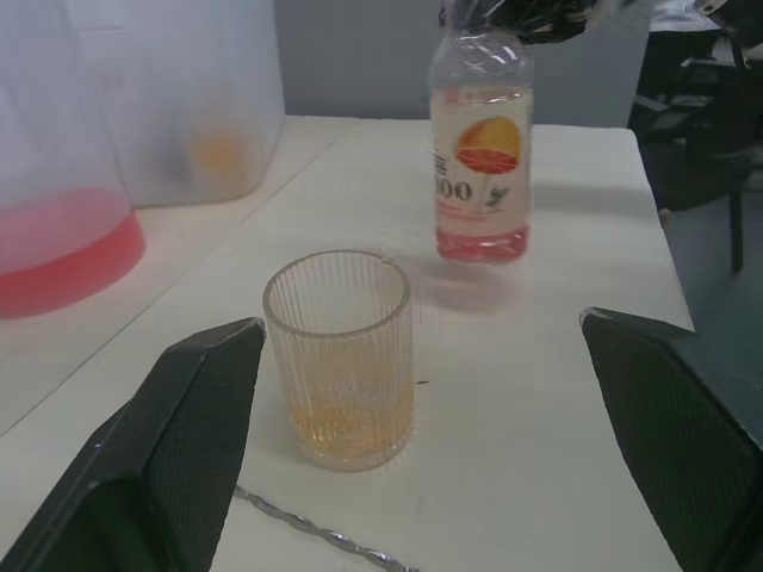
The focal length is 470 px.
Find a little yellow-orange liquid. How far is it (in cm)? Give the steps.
Location: (352, 422)
Endpoints: (298, 436), (410, 419)
Span in the image = sqrt((410 - 298)^2 + (436 - 419)^2) = 113 px
Actual span: about 5.7 cm
Distance from the camera = focal length * actual span / span in the image = 470 * 5.7 / 113 = 23.7 cm
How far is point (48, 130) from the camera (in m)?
0.332
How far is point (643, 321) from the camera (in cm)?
8.6
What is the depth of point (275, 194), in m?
0.527
